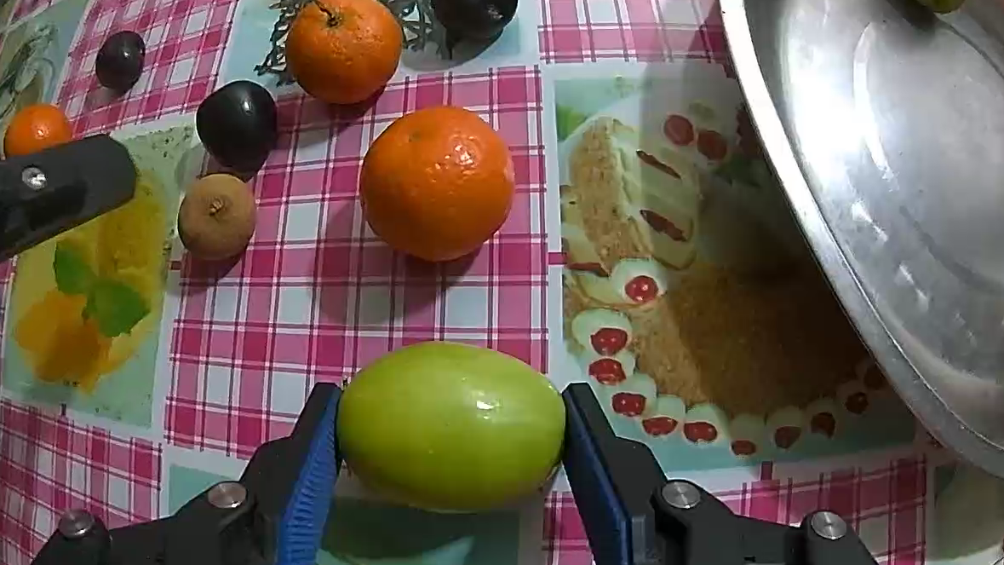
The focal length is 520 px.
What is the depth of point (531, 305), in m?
0.139
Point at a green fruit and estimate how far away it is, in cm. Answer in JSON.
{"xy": [452, 424], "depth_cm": 10.0}
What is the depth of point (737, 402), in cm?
12.0
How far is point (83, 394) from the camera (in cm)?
16.4
